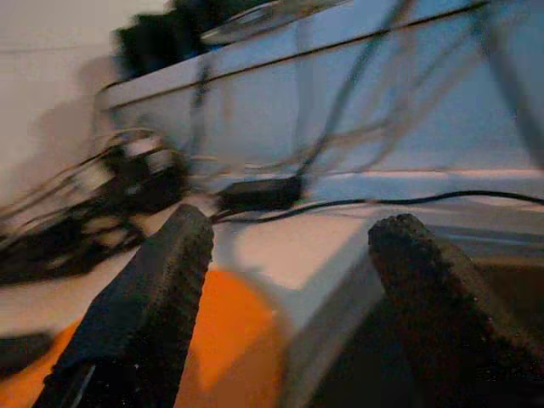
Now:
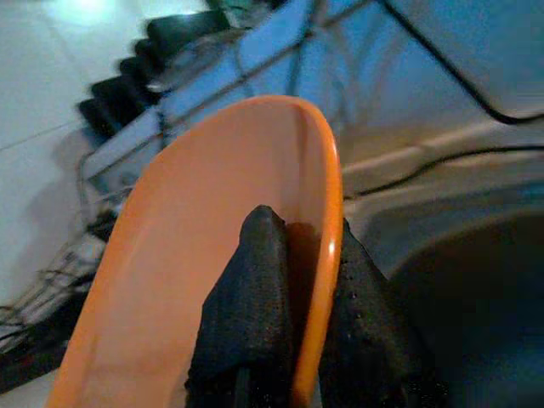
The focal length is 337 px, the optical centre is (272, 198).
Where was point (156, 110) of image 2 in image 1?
[200, 61]
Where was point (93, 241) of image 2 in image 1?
[97, 171]
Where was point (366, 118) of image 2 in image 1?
[408, 132]
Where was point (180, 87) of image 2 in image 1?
[233, 45]
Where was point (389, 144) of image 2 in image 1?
[421, 163]
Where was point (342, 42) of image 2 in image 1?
[412, 50]
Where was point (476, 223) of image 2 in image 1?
[487, 261]
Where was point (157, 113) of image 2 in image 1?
[199, 64]
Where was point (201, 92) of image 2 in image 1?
[252, 56]
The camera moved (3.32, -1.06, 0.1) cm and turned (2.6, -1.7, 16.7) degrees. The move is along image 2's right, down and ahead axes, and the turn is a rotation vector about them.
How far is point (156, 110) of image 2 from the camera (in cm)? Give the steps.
Match in image 1: (200, 61)
Lens distortion: small
Without the rotation = (200, 61) rotated by (-2.6, 1.7, -16.7) degrees = (178, 103)
Parallax in x = 178 - 156 = 22 px
Pixels from centre = 178 - 272 = -94 px
Depth = (focal length · move right - pixels from centre · move ahead) / parallax = (337 · 3.32 - (-94) · 0.1) / 22 = (1118.84 - (-9.4)) / 22 = 1128.24 / 22 = 51.3 cm
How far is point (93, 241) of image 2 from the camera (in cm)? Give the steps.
Match in image 1: (97, 171)
Lens distortion: small
Without the rotation = (97, 171) rotated by (-2.6, 1.7, -16.7) degrees = (111, 236)
Parallax in x = 111 - 93 = 18 px
Pixels from centre = 111 - 272 = -161 px
Depth = (focal length · move right - pixels from centre · move ahead) / parallax = (337 · 3.32 - (-161) · 0.1) / 18 = (1118.84 - (-16.1)) / 18 = 1134.94 / 18 = 63.1 cm
